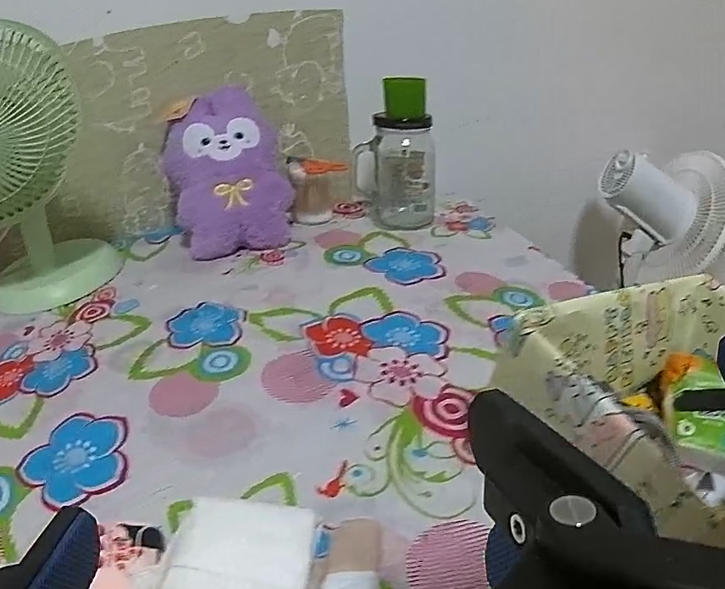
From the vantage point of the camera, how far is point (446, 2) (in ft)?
2.212

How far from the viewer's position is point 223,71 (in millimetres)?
624

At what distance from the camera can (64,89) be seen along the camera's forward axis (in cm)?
39.6

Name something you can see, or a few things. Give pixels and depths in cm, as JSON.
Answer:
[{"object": "counter", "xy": [200, 388], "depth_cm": 36.7}, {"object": "folded white cloth", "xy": [238, 579], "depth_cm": 20.4}]

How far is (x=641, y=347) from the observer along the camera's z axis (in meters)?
0.310

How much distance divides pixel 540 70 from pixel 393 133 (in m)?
0.358

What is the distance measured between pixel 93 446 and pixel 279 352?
0.532ft

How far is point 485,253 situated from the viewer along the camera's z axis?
0.582 metres

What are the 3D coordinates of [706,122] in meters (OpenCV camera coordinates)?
(0.762, -0.400, 0.920)

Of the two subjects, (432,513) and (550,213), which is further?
(550,213)

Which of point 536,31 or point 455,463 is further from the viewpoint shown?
point 536,31

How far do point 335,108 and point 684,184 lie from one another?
0.589 meters

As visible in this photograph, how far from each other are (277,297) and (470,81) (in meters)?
0.483

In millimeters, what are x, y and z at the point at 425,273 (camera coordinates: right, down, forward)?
(65, -22, 534)

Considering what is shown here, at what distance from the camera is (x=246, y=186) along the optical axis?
0.572 meters

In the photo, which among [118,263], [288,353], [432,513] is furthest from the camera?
[118,263]

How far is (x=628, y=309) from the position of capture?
0.293 metres

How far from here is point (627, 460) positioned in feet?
0.602
